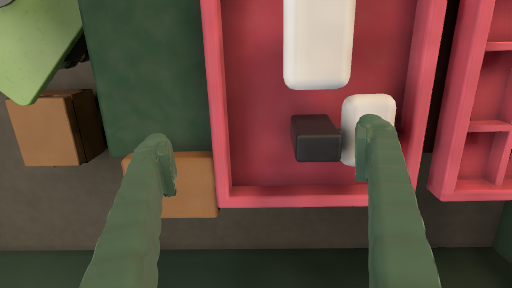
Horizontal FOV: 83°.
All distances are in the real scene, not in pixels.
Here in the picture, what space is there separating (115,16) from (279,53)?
0.311 m

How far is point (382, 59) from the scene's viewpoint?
541 millimetres

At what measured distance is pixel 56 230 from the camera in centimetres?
156.9

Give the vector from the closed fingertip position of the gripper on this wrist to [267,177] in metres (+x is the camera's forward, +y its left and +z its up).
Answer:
(0.393, -0.019, -0.069)

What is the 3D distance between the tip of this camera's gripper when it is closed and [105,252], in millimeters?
147

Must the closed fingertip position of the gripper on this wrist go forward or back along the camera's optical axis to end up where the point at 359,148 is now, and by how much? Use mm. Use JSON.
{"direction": "back", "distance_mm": 45}

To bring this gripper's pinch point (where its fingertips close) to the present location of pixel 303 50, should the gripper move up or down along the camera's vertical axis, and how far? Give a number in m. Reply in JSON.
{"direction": "up", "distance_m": 0.147}

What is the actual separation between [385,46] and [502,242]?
1.522 m

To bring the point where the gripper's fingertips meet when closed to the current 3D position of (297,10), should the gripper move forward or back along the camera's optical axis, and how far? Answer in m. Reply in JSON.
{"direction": "forward", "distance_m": 0.198}

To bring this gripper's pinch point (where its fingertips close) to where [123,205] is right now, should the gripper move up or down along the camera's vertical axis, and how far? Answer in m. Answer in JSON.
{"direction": "down", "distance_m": 0.026}

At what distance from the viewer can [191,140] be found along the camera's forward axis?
0.616 meters

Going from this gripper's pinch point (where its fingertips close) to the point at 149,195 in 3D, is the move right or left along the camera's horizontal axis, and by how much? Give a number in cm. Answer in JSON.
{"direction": "left", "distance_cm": 5.9}

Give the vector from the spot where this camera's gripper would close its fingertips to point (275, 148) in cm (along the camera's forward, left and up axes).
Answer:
(37.1, -3.5, -0.6)

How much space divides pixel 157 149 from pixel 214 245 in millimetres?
1481

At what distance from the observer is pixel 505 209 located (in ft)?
4.725

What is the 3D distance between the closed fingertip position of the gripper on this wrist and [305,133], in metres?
0.243

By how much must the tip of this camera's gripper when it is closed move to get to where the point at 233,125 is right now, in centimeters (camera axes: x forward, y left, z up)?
(35.7, 5.1, 4.0)

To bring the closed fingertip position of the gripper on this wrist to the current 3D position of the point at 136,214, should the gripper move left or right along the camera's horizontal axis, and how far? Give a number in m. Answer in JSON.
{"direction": "left", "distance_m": 0.058}

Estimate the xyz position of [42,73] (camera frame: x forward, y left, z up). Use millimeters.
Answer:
(781, 572, 189)

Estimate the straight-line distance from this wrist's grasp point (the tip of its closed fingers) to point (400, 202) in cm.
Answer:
13.1
